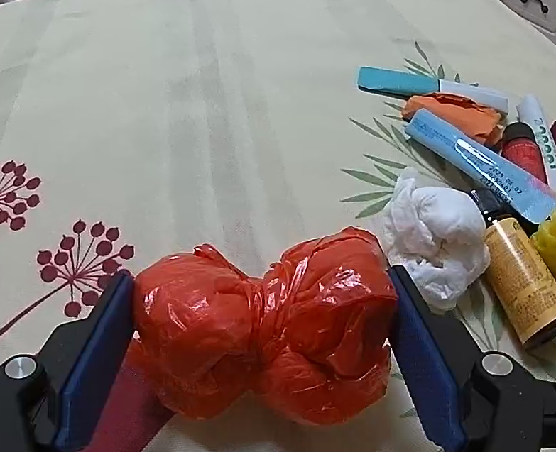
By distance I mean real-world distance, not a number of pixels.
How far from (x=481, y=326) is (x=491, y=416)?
0.314ft

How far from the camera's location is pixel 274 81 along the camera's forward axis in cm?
24.2

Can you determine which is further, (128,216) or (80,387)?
(128,216)

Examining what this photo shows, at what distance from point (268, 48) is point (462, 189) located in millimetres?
152

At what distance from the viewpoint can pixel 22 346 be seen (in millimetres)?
134

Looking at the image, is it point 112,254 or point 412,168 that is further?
point 412,168

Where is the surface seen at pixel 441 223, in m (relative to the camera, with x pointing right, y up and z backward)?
(0.057, 0.000, -0.144)

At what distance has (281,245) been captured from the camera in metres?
0.173

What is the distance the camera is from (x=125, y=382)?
132 millimetres

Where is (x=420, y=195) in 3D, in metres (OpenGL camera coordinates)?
(0.052, 0.010, -0.152)

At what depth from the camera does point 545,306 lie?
13.6 centimetres

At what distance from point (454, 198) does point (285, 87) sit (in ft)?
0.418

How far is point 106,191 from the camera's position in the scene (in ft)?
0.598

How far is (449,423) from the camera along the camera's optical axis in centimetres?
7.1

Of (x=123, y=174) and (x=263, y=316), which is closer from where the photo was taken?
(x=263, y=316)

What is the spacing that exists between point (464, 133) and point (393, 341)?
0.148 metres

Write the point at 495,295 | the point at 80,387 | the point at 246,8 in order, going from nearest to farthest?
the point at 80,387, the point at 495,295, the point at 246,8

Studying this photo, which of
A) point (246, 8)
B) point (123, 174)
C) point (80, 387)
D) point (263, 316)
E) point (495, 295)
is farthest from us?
point (246, 8)

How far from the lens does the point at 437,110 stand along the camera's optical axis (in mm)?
220

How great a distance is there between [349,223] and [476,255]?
0.057 metres

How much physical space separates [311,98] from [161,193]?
4.01 inches

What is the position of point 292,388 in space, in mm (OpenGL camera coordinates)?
(4, -41, -104)

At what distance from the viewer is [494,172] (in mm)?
179
